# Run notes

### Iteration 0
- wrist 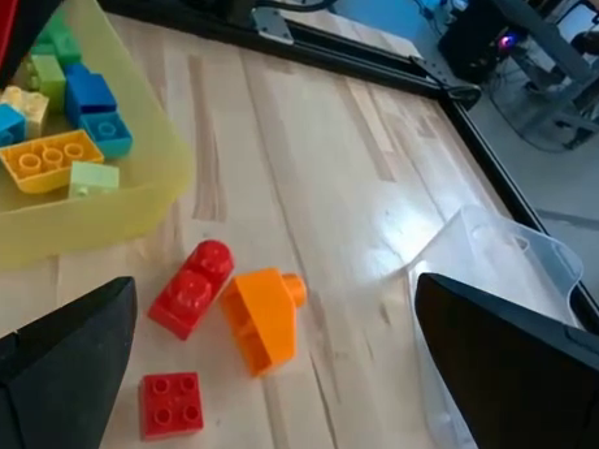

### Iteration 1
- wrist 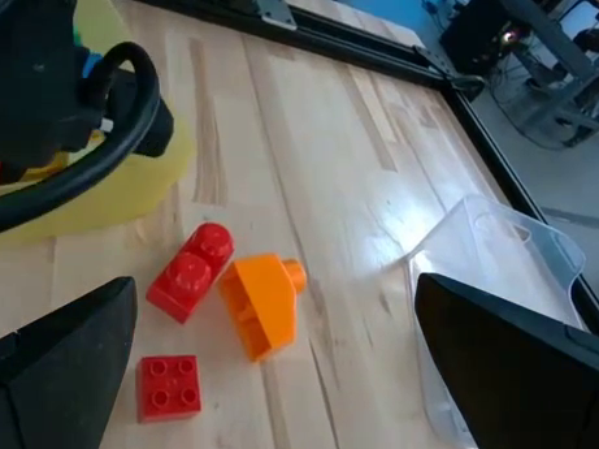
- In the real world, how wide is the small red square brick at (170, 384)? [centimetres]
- 3.5 centimeters
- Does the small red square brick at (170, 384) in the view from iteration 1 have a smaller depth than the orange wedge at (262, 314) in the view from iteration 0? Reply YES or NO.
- YES
